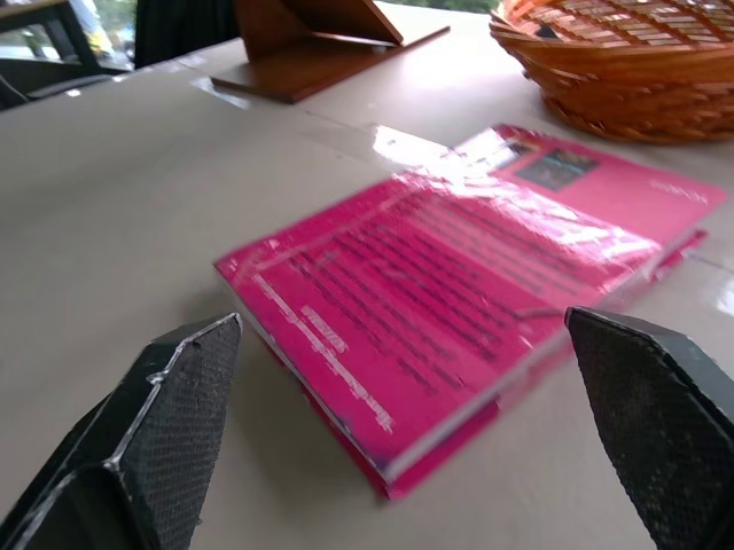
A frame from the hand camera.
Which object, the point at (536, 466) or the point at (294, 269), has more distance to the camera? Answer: point at (294, 269)
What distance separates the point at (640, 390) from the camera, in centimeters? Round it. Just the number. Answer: 7
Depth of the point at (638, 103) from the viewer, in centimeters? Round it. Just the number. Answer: 30
